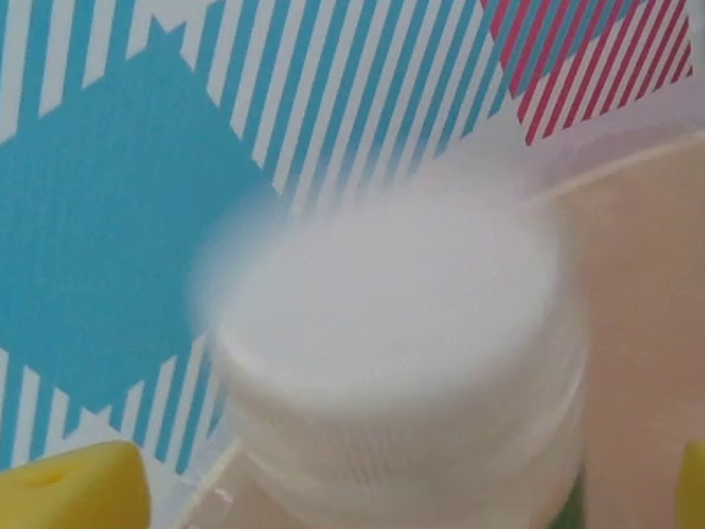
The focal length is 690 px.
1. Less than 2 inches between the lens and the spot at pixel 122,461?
no
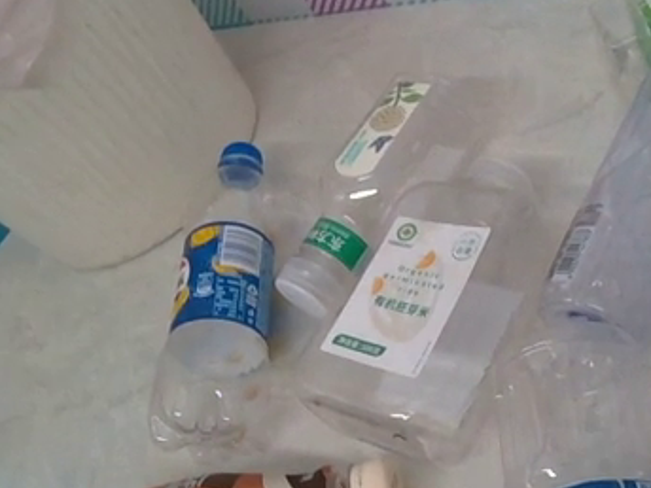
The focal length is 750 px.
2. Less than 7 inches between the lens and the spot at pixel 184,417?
no
